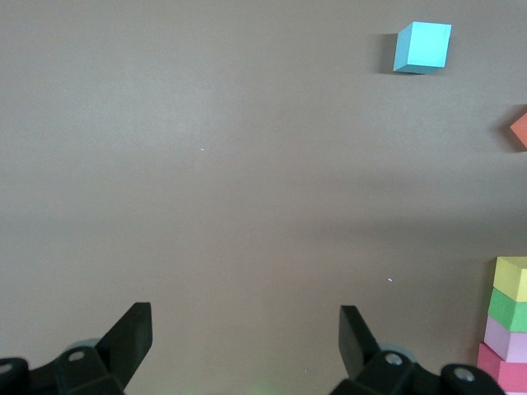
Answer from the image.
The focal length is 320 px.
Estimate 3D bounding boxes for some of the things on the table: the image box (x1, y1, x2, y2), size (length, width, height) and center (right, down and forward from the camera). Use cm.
- blue cube: [394, 21, 451, 74]; [6.8, 6.7, 6.2]; [25.0, -23.8, 51.6] cm

